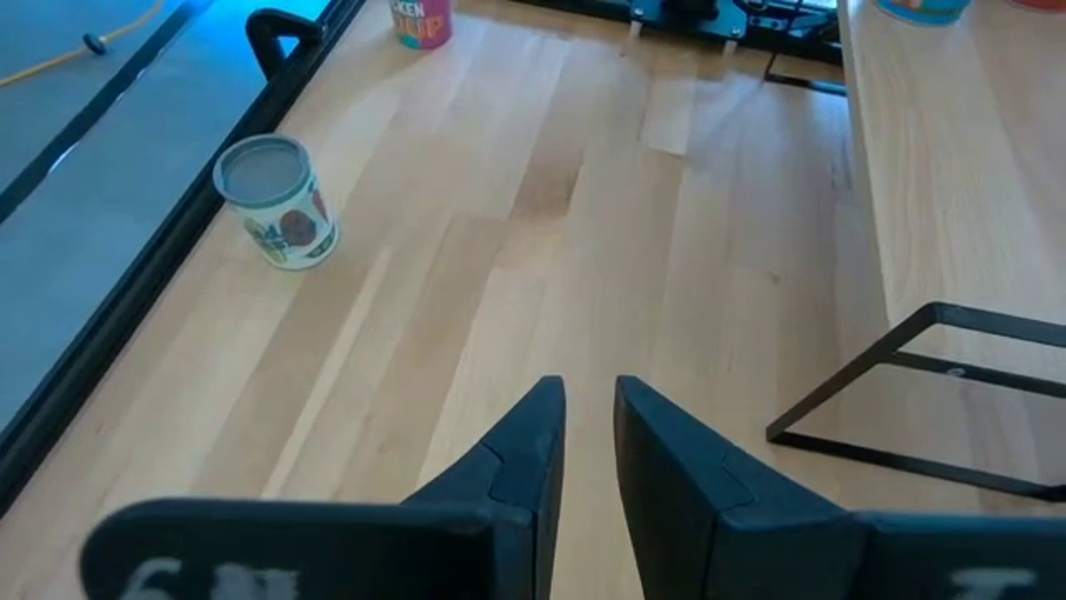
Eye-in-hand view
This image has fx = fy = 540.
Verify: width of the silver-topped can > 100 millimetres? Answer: no
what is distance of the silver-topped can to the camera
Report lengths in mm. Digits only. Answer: 383
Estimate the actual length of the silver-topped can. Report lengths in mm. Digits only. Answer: 100
